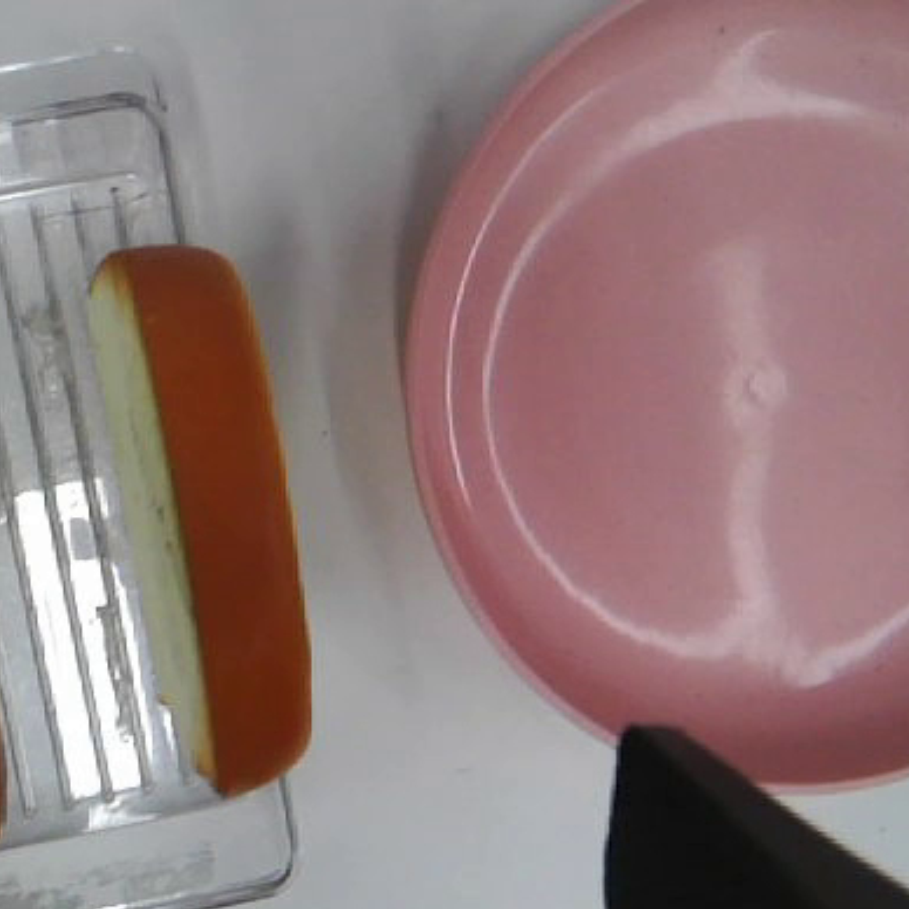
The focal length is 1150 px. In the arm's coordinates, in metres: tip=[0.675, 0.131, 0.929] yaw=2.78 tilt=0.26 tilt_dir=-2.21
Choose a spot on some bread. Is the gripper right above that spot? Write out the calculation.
Bread: pixel (212, 514)
Going straight down, the gripper lands at: (250, 662)
Offset right in the image ≈ -0.007 m
Offset up in the image ≈ 0.024 m
Image right, in the arm's axes = (cos(yaw), sin(yaw)) = (cos(2.78), sin(2.78)) = (-0.935, 0.354)
Image up, in the arm's axes = (-sin(yaw), cos(yaw)) = (-0.354, -0.935)
Move = offset right × image right + offset up × image up = -0.007 × (-0.935, 0.354) + 0.024 × (-0.354, -0.935) = (-0.002, -0.025) m
Goal = tip + move = (0.675, 0.131) + (-0.002, -0.025) = (0.673, 0.106) m
Distance to move = √((-0.002)² + (-0.025)²) = 0.025 m
Lined up (within 0.02 m)? 0.025 ≥ 0.02, so no
